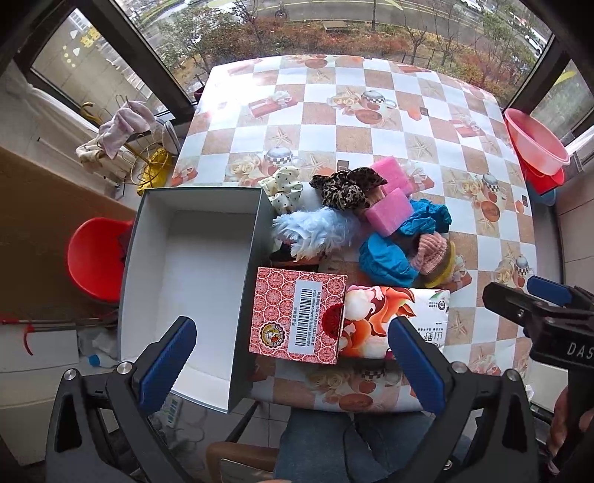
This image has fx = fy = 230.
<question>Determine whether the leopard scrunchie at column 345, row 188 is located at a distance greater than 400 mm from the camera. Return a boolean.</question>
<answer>false</answer>
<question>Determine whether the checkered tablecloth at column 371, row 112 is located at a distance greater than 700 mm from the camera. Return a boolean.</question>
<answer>false</answer>
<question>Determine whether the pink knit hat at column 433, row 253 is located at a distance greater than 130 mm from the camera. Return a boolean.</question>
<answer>true</answer>
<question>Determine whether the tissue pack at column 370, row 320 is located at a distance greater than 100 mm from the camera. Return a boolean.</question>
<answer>true</answer>
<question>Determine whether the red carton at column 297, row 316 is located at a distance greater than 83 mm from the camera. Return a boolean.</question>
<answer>true</answer>
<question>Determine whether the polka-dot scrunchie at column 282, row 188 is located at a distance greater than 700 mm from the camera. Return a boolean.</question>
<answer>false</answer>
